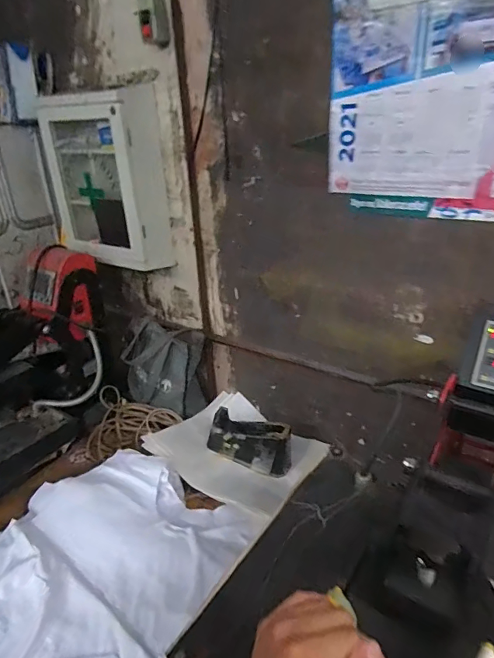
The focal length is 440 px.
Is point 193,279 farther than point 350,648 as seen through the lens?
Yes

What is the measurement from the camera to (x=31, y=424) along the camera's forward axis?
99.0cm

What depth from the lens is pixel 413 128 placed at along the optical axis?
750 millimetres

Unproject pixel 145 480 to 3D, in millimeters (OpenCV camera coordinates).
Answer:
(-218, 324, 942)

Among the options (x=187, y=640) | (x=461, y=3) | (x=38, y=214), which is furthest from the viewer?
(x=38, y=214)

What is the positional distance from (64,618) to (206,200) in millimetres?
855

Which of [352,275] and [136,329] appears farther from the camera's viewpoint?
[136,329]

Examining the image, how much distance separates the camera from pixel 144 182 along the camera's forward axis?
1.016m

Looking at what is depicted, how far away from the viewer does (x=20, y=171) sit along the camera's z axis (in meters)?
1.165

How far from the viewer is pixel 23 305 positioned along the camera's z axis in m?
1.080

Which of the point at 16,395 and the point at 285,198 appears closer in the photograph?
the point at 285,198

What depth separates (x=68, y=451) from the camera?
1090 mm

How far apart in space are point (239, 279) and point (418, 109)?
1.730ft

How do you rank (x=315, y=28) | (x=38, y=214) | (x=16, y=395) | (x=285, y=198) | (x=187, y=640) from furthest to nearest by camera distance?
(x=38, y=214) > (x=16, y=395) > (x=285, y=198) > (x=315, y=28) > (x=187, y=640)

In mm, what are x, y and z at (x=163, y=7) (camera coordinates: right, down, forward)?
(-170, -652, 893)

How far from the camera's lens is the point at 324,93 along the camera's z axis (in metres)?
0.821

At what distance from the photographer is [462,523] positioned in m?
0.479

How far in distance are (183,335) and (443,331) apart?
0.640 meters

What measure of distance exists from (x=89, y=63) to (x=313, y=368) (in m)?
0.914

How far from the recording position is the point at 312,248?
938 millimetres

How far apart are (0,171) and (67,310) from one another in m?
0.394

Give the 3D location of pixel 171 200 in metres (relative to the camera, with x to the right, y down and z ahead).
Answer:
(-0.189, -0.320, 1.100)

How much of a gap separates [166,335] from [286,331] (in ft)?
0.986
